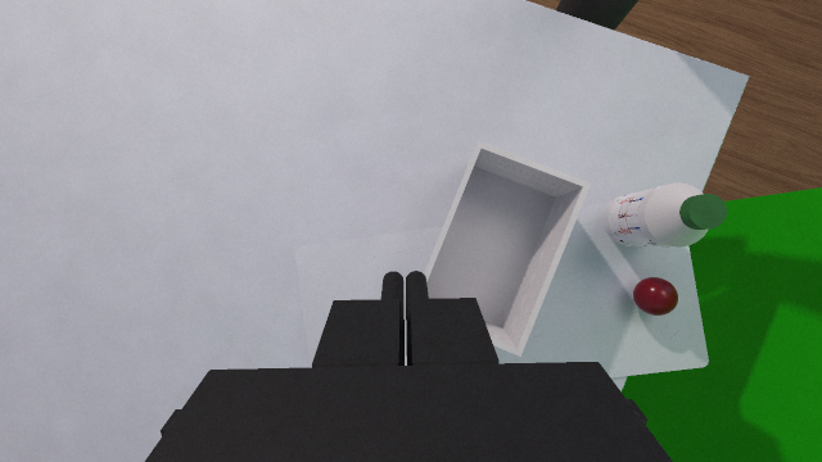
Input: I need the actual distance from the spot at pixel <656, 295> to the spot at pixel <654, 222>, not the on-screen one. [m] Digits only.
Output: 0.101
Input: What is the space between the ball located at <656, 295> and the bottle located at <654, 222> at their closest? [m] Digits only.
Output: 0.036
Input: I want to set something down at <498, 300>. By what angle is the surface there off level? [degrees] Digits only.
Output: 0
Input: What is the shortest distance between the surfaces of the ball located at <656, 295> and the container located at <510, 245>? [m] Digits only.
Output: 0.111
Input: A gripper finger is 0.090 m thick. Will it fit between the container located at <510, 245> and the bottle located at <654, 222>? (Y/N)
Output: N
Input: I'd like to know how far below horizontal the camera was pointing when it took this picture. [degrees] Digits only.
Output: 85
